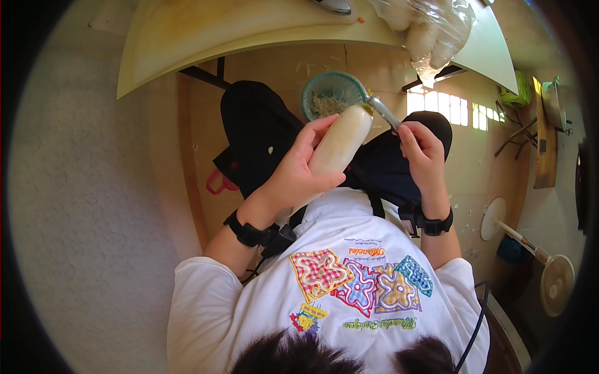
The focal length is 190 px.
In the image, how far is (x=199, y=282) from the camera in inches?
8.61

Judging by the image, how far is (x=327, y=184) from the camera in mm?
234

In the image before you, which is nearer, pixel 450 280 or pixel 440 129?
pixel 450 280

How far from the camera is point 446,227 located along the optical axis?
248 mm

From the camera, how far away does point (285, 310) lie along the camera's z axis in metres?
0.169

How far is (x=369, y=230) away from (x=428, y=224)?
4.40 inches

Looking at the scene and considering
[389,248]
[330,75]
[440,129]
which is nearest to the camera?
[389,248]

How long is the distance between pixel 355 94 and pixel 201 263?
2.579ft

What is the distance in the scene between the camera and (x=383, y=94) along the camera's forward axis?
92.9cm

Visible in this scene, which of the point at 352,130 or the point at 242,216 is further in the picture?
the point at 242,216

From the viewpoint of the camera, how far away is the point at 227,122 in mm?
458

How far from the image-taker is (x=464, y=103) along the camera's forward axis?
2.651 feet

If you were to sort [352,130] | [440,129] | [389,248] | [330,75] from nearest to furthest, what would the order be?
[352,130] → [389,248] → [440,129] → [330,75]

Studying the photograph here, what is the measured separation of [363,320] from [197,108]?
1315mm

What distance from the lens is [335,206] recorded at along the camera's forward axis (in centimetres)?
33.0

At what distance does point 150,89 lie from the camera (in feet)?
2.062

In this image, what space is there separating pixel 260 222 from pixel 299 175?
95mm

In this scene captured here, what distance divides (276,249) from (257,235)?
0.046 metres

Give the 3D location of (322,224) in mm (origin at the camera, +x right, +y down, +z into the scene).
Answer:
(39, 61, 306)

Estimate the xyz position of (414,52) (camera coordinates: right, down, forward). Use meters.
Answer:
(0.161, -0.189, 0.180)

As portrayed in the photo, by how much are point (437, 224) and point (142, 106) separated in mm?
1104

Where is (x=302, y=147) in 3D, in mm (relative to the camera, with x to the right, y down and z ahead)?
(5, -51, 243)
